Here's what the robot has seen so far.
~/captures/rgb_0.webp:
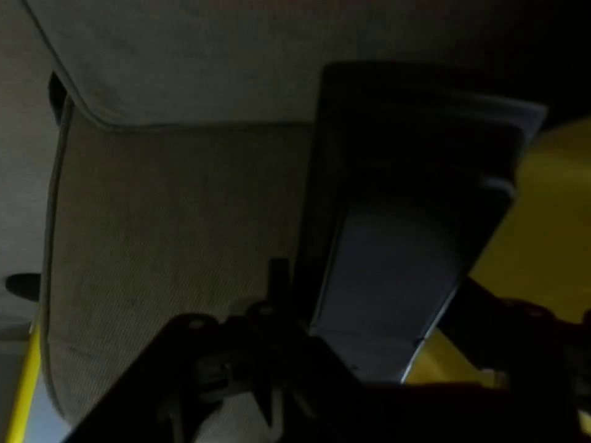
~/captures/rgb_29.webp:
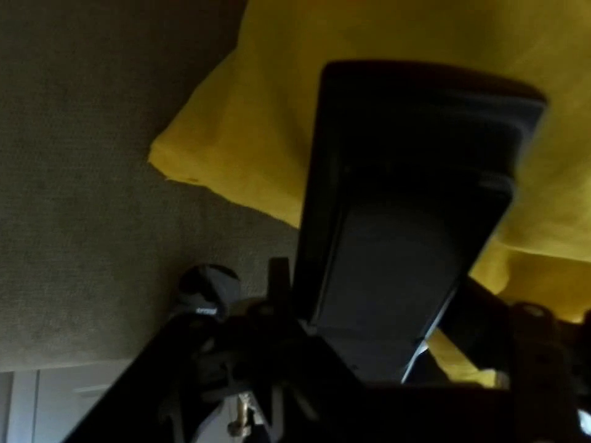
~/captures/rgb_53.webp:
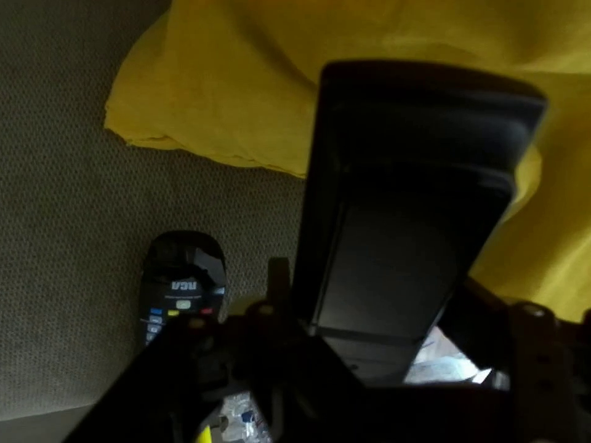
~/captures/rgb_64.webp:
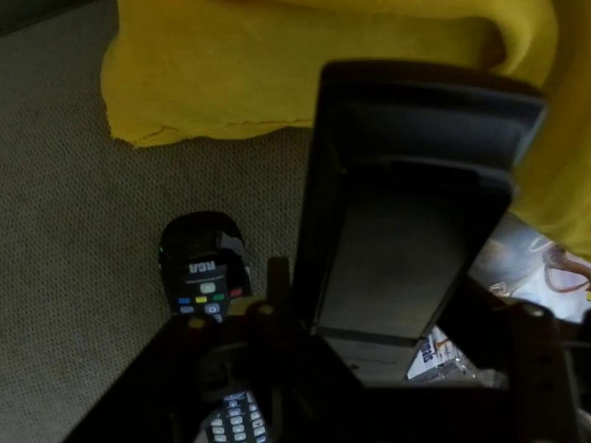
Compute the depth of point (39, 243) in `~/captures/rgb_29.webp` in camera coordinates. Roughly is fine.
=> 12 in
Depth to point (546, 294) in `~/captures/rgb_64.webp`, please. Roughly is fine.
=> 13 in
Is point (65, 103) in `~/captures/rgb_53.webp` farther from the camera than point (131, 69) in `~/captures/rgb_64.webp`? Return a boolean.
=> true
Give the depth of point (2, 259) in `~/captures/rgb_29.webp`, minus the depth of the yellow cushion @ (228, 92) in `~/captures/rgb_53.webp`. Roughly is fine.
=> 4 in
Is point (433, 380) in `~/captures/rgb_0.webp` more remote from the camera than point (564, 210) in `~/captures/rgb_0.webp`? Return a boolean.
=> true
